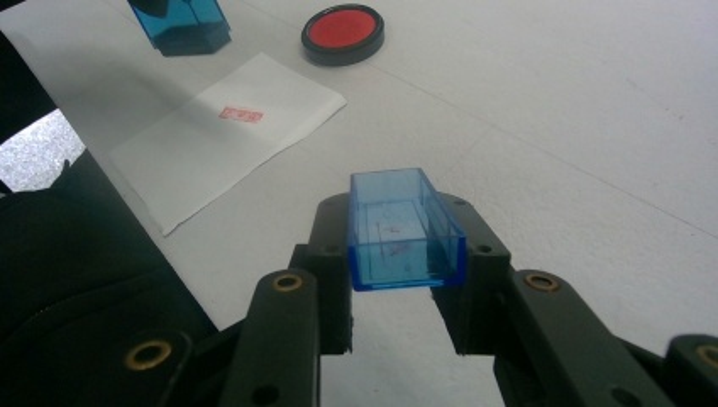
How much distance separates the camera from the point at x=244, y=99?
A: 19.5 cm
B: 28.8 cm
B
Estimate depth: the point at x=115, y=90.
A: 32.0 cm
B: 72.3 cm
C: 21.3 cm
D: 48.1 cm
A
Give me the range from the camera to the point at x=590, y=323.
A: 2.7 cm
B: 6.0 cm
B
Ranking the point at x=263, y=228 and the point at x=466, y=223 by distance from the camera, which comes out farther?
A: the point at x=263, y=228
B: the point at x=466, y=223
A
